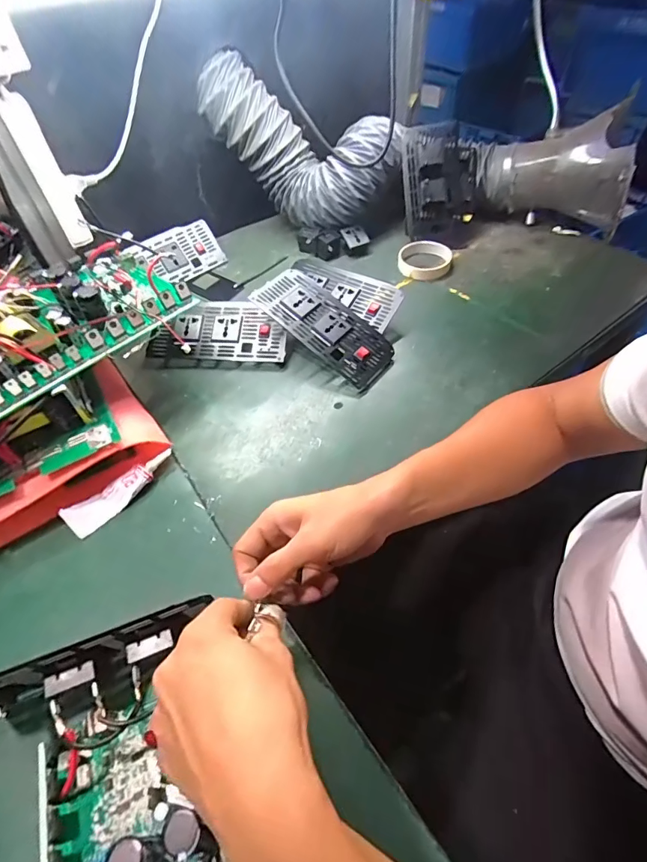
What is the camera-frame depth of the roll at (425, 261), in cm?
70.1
